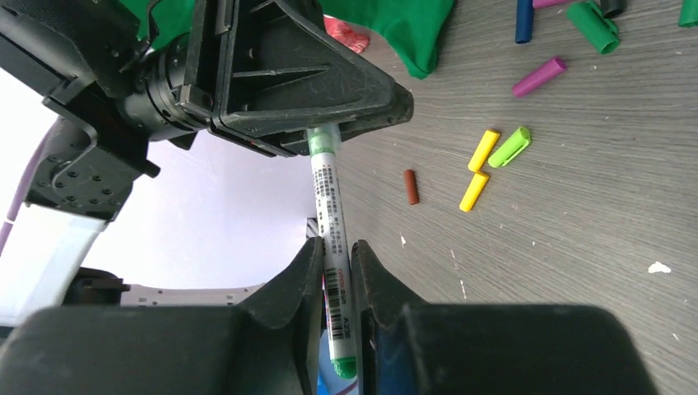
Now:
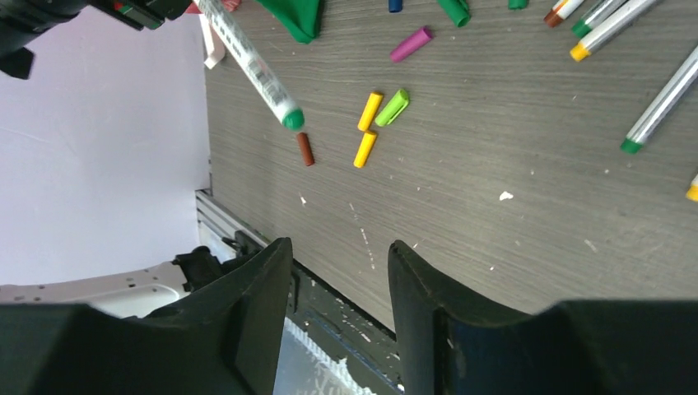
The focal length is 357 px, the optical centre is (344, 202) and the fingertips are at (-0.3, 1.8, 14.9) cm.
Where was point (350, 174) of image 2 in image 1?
[454, 218]
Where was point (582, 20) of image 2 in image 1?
out of view
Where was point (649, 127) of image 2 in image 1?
out of view
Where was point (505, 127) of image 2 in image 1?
[664, 177]
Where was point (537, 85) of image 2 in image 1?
out of view
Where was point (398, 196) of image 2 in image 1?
[508, 249]
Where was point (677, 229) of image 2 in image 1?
out of view
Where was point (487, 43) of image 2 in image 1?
[643, 71]
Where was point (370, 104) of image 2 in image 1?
[485, 143]
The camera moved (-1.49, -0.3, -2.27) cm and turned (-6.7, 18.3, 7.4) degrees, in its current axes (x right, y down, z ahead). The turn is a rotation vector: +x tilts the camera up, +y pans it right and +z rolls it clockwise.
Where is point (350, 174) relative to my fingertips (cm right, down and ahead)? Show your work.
In image 1: (454, 218)
Lens distortion: small, but the shift is too small to rely on once the turn is undone
Estimated depth ≈ 40.5 cm
Right of the camera = (x - centre x) · depth / focal length = (350 - 344) · 40.5 / 357 = 0.7 cm
Down from the camera = (y - centre y) · depth / focal length = (174 - 202) · 40.5 / 357 = -3.2 cm
From the fingertips = (right, down, depth) - fingertips = (0.7, -3.2, 40.5) - (-0.3, 1.8, 14.9) = (1.0, -5.0, 25.6) cm
Between the fingers? no
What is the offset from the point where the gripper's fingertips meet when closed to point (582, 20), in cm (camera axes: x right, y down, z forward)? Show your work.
In image 1: out of view, so can't triangulate
Estimated depth ≈ 20.8 cm
Right of the camera ≈ 14.0 cm
Down from the camera ≈ -10.8 cm
From the fingertips = (right, down, depth) - fingertips = (14.0, -10.8, 20.8) - (-0.3, 1.8, 14.9) = (14.3, -12.6, 5.9) cm
Between the fingers? no
